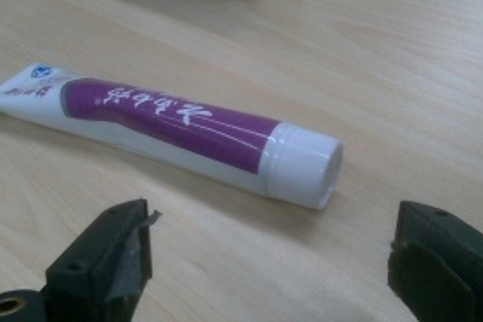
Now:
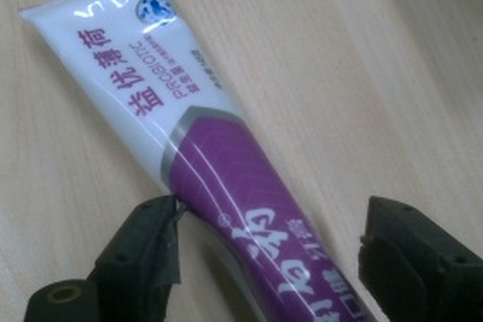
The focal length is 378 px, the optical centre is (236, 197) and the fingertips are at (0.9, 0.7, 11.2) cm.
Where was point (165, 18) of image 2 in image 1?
[47, 71]
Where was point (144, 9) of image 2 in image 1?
[35, 73]
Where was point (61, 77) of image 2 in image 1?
[6, 131]
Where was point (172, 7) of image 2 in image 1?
[49, 66]
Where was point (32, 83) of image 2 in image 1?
out of view
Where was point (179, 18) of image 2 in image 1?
[54, 68]
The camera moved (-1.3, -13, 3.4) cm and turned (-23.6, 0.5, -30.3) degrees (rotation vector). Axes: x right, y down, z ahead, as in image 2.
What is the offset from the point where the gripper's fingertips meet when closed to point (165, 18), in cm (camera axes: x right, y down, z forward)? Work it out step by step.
Match in image 1: (47, 71)
Lens distortion: small
Corrected for the turn = (47, 71) rotated by (23.6, -0.5, 30.3) degrees = (148, -260)
Shift in y = -260 - 18 = -278 px
Pixels from centre = -260 - 197 = -457 px
Depth = (focal length * move down - pixels from centre * move ahead) / shift = (378 * (-13) - (-457) * 3.4) / (-278) = (-4914 - (-1553.8)) / (-278) = -3360.2 / (-278) = 12.1 cm
Right of the camera = (x - centre x) * depth / focal length = (165 - 236) * 12.1 / 378 = -2.3 cm
Down from the camera = (y - centre y) * depth / focal length = (18 - 197) * 12.1 / 378 = -5.7 cm
Offset = (right, down, depth) - fingertips = (-2.3, -5.7, 12.1) - (0.9, 0.7, 11.2) = (-3.2, -6.4, 0.9) cm
Between the fingers? no
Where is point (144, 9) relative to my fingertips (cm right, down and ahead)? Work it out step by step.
Match in image 1: (35, 73)
Lens distortion: small
Corrected for the turn = (35, 73) rotated by (23.6, -0.5, 30.3) degrees = (132, -267)
Shift in y = -267 - 9 = -276 px
Pixels from centre = -267 - 197 = -464 px
Depth = (focal length * move down - pixels from centre * move ahead) / shift = (378 * (-13) - (-464) * 3.4) / (-276) = (-4914 - (-1577.6)) / (-276) = -3336.4 / (-276) = 12.1 cm
Right of the camera = (x - centre x) * depth / focal length = (144 - 236) * 12.1 / 378 = -2.9 cm
Down from the camera = (y - centre y) * depth / focal length = (9 - 197) * 12.1 / 378 = -6.0 cm
Offset = (right, down, depth) - fingertips = (-2.9, -6.0, 12.1) - (0.9, 0.7, 11.2) = (-3.8, -6.7, 0.9) cm
Between the fingers? no
